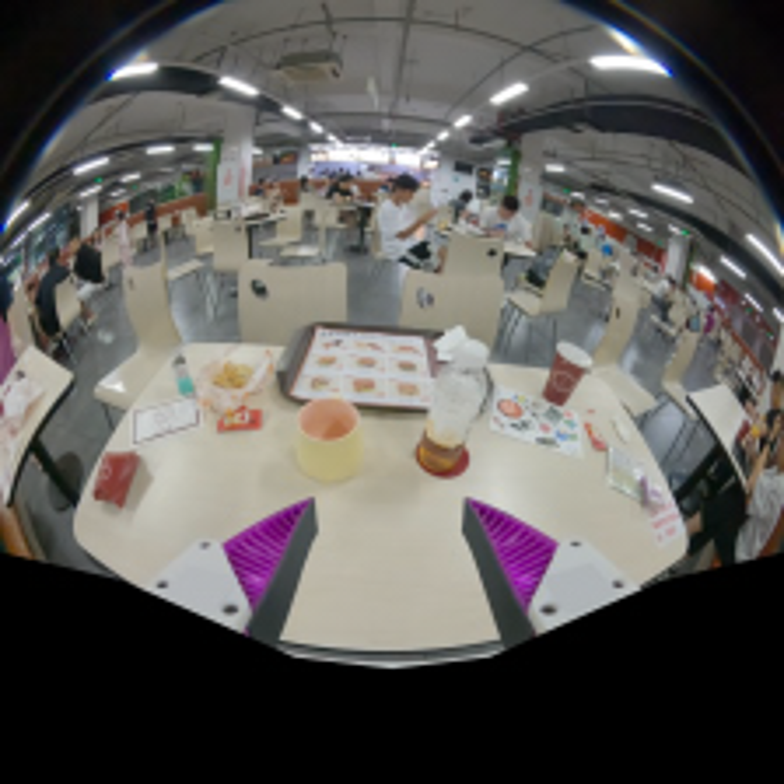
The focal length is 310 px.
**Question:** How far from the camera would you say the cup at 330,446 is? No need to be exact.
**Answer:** 38 centimetres.

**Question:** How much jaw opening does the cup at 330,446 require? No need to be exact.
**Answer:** 8 centimetres.

